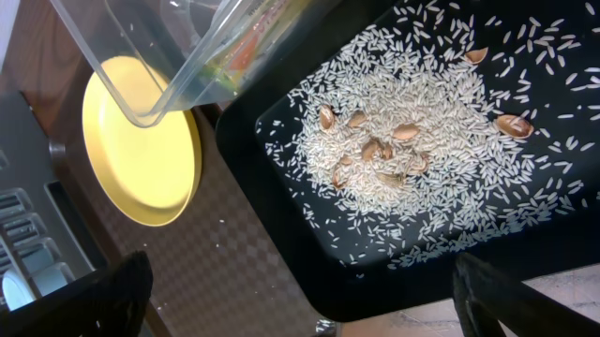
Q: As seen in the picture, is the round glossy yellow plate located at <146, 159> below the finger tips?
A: No.
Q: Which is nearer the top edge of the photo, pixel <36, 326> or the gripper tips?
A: The gripper tips are nearer the top of the photo than pixel <36, 326>.
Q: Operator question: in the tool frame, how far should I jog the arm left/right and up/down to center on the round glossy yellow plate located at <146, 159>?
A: Move 0.176 meters to the left and 0.067 meters down.
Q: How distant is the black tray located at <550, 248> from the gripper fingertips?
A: 0.170 meters in a straight line.
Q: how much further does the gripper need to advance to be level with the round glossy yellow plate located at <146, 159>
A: Something like 0.250 meters.
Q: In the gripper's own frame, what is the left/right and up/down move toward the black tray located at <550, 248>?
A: The sideways and vertical offset from the gripper's axis to the black tray located at <550, 248> is 0.148 meters to the right and 0.045 meters down.
